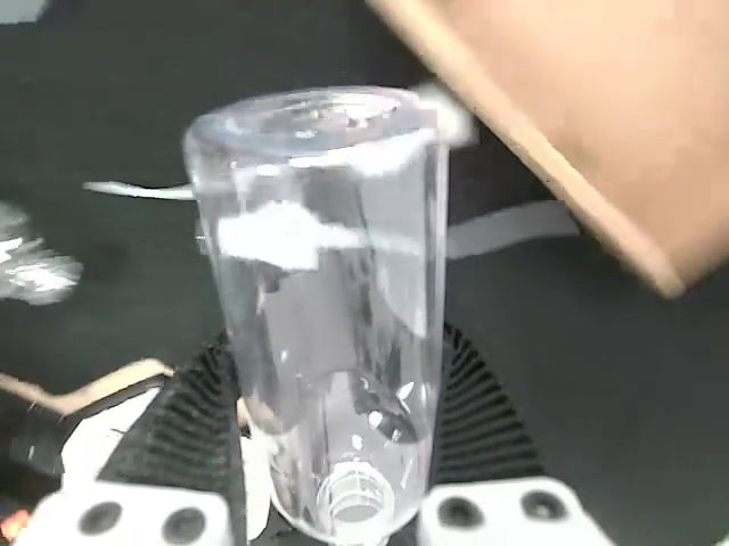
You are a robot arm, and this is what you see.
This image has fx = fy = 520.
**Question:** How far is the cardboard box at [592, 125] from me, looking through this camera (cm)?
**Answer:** 20.5 cm.

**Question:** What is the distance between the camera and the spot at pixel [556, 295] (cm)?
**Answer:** It's 23.6 cm away.

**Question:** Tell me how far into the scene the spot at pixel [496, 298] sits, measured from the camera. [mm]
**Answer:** Maybe 236 mm.

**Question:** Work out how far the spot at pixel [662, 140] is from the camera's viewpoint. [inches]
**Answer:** It's about 8.1 in away.

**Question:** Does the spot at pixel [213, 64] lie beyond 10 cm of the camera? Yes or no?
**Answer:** Yes.

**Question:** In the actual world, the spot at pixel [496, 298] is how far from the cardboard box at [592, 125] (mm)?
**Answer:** About 83 mm apart.

